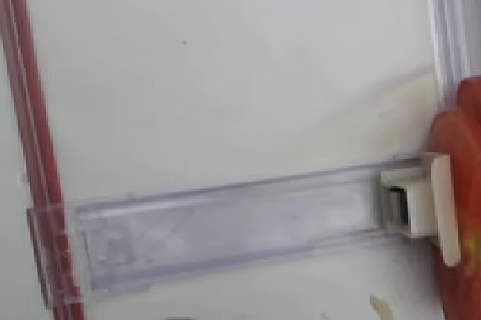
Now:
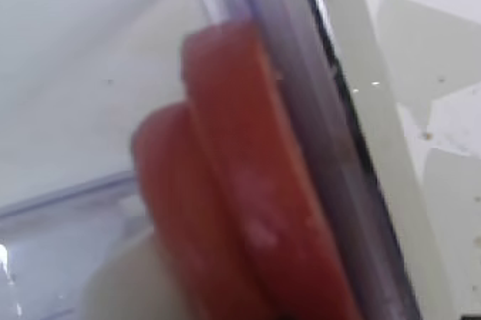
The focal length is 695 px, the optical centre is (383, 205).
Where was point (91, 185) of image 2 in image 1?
[357, 170]
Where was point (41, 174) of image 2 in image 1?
[334, 159]
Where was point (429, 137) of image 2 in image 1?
out of view
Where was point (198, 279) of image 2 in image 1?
out of view
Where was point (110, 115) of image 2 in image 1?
[378, 132]
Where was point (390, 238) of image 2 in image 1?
out of view
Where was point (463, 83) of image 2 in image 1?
out of view
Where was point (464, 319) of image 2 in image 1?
on the gripper
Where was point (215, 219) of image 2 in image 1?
out of view
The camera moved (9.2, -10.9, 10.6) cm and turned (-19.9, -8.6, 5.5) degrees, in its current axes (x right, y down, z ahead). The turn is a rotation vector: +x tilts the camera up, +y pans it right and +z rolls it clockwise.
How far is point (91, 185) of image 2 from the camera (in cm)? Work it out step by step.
Same point in image 1: (357, 170)
Lens distortion: small
With the camera's turn undone = (357, 170) rotated by (19.9, 8.6, -5.5) degrees = (449, -90)
Disparity in x = 449 - 91 = 358 px
Pixels from centre = 449 - 383 = 66 px
Depth = (focal length × move right - pixels from centre × move ahead) / disparity = (695 × 9.2 - 66 × 10.6) / 358 = (6394 - 699.6) / 358 = 5694.4 / 358 = 15.9 cm
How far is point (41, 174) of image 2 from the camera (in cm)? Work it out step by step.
Same point in image 1: (334, 159)
Lens distortion: small
With the camera's turn undone = (334, 159) rotated by (19.9, 8.6, -5.5) degrees = (423, -100)
Disparity in x = 423 - 41 = 382 px
Pixels from centre = 423 - 383 = 40 px
Depth = (focal length × move right - pixels from centre × move ahead) / disparity = (695 × 9.2 - 40 × 10.6) / 382 = (6394 - 424) / 382 = 5970 / 382 = 15.6 cm
